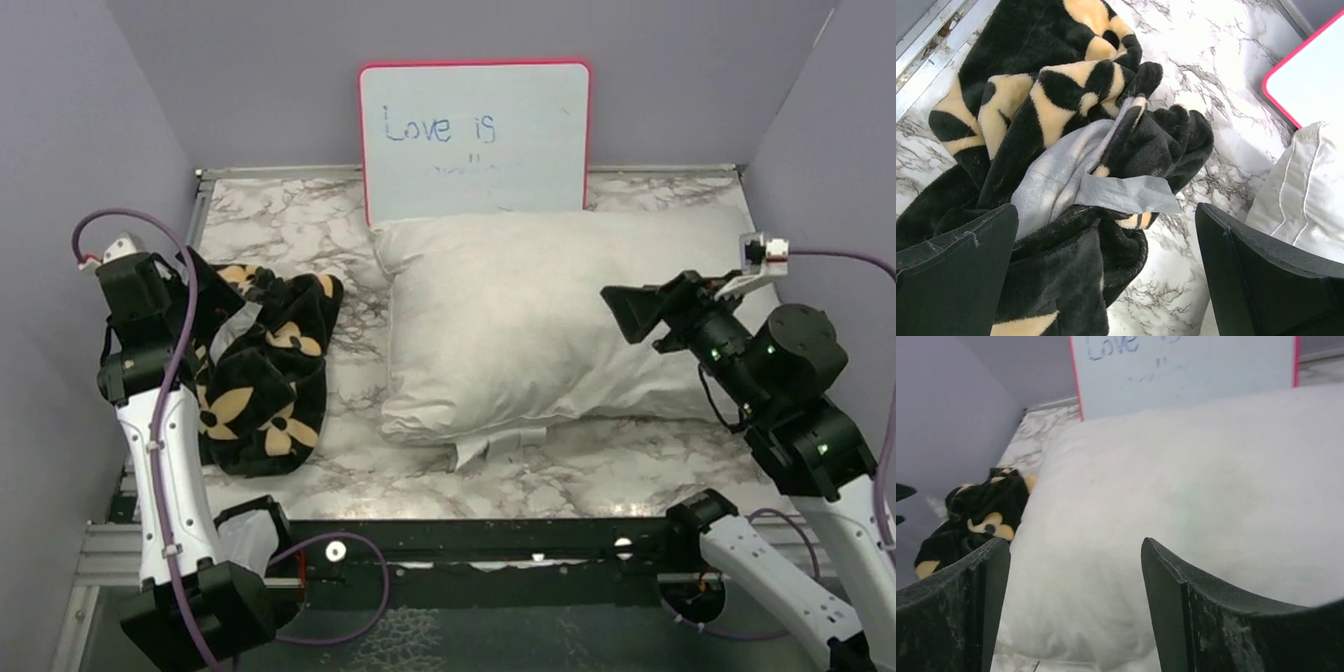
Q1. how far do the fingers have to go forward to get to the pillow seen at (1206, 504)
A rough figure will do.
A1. 88 mm

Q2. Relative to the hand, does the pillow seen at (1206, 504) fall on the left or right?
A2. right

